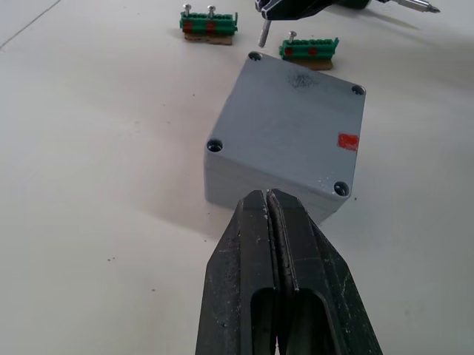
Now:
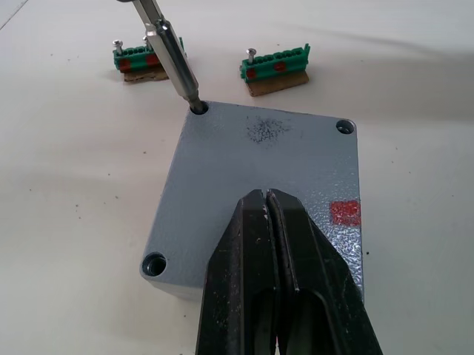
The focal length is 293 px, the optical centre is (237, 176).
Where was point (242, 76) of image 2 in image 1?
[280, 53]
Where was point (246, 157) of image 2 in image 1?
[283, 94]
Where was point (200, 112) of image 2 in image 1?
[255, 59]
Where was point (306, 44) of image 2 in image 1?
[336, 38]
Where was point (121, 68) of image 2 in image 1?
[185, 27]
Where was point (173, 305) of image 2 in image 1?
[203, 202]
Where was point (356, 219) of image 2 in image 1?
[355, 147]
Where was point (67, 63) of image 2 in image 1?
[137, 17]
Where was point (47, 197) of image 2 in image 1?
[113, 112]
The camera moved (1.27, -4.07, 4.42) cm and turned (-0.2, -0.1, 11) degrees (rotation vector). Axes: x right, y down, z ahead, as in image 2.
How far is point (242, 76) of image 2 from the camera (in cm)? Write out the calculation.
Match in image 1: (280, 53)
Lens distortion: small
Without the rotation = (280, 53) rotated by (0.2, 0.1, -11) degrees = (256, 46)
Shift in y = 46 - 76 = -30 px
Pixels from centre = 46 - 176 = -130 px
Depth = (focal length × move down - pixels from centre × move ahead) / shift = (293 × (-4.07) - (-130) × 4.42) / (-30) = (-1192.51 - (-574.6)) / (-30) = -617.91 / (-30) = 20.6 cm
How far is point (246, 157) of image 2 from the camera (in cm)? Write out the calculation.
Match in image 1: (283, 94)
Lens distortion: small
Without the rotation = (283, 94) rotated by (0.2, 0.1, -11) degrees = (267, 86)
Shift in y = 86 - 157 = -71 px
Pixels from centre = 86 - 176 = -90 px
Depth = (focal length × move down - pixels from centre × move ahead) / shift = (293 × (-4.07) - (-90) × 4.42) / (-71) = (-1192.51 - (-397.8)) / (-71) = -794.71 / (-71) = 11.2 cm
